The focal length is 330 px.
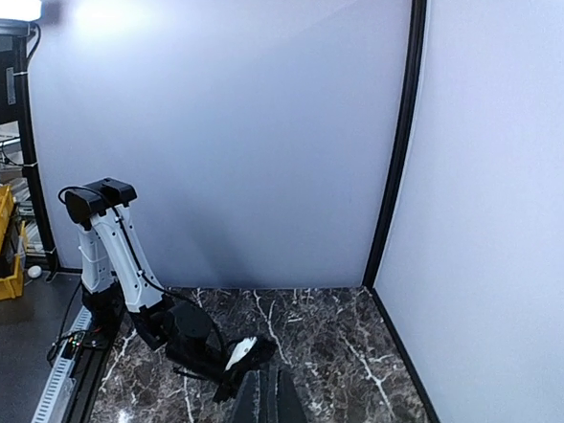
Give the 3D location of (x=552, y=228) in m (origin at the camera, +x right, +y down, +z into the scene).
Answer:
(0.402, 0.023, 0.375)

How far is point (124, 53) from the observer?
0.655 meters

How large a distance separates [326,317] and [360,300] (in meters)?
0.137

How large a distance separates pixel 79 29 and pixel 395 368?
3.676 ft

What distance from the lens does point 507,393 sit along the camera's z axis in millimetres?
406

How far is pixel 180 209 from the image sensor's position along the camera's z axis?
2.788 feet

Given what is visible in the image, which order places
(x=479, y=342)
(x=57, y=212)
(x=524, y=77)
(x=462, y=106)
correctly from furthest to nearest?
(x=57, y=212)
(x=462, y=106)
(x=479, y=342)
(x=524, y=77)

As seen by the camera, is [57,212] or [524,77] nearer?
[524,77]

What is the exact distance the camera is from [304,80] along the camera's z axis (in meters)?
0.749

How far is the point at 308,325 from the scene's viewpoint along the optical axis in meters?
0.814

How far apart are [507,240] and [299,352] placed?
1.688 feet

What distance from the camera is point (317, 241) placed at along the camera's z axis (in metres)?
0.953

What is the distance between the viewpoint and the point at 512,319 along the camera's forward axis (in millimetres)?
436

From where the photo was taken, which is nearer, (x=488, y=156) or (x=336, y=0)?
(x=488, y=156)

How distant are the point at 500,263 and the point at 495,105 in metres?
0.281

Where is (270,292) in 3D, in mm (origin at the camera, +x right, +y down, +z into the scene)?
(-32, 233, 928)

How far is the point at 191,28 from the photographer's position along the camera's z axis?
25.83 inches

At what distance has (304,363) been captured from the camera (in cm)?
70.0

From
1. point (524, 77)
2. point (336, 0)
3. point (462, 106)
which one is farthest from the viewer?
point (336, 0)

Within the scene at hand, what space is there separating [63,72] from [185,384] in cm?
79.5

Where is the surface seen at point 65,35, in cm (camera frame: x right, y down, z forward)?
(-52.4, -43.7, 60.4)

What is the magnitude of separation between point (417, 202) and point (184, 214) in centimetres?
61.0

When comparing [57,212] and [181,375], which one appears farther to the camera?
[57,212]
